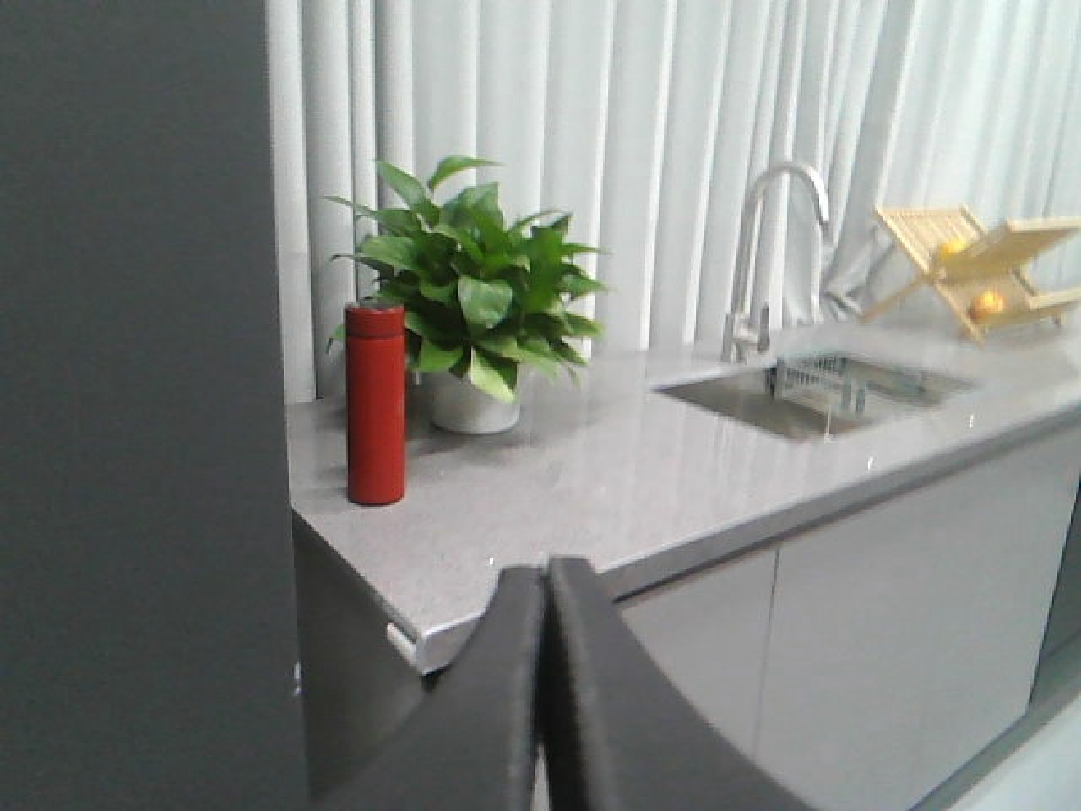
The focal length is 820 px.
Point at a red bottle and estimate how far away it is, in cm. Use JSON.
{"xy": [374, 325], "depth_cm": 87.5}
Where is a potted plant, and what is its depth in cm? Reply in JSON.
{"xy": [485, 286], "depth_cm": 102.7}
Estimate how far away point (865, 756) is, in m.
1.325
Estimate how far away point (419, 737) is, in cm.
7.3
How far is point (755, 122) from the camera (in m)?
1.670
